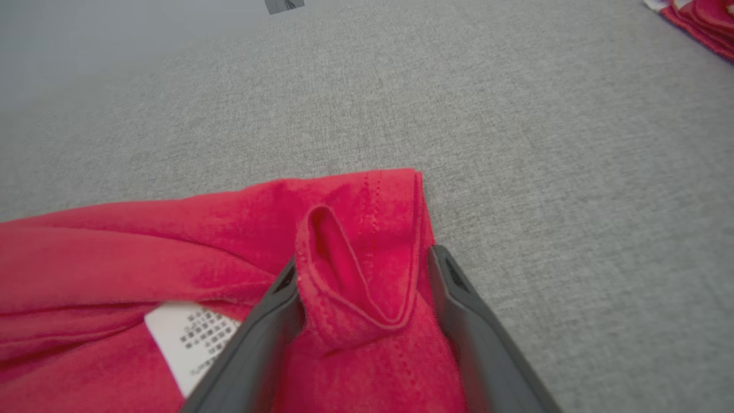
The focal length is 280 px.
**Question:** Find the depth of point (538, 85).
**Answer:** Roughly 12.8 cm from the viewpoint.

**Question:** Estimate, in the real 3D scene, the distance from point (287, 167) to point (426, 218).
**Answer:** Somewhere around 6.6 cm.

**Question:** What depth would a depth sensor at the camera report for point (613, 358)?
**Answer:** It's roughly 7.1 cm from the lens.

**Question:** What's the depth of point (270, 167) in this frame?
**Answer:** Roughly 12.7 cm from the viewpoint.

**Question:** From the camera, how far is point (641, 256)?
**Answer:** I'd say 8.4 cm.

